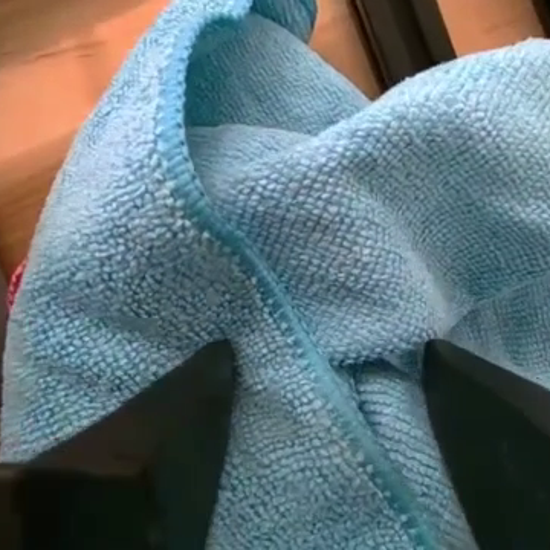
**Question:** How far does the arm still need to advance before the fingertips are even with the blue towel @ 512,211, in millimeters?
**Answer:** 12

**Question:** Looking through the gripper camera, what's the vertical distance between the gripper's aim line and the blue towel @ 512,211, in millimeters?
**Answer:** up 31

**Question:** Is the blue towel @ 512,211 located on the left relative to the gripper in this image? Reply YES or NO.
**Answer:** NO.

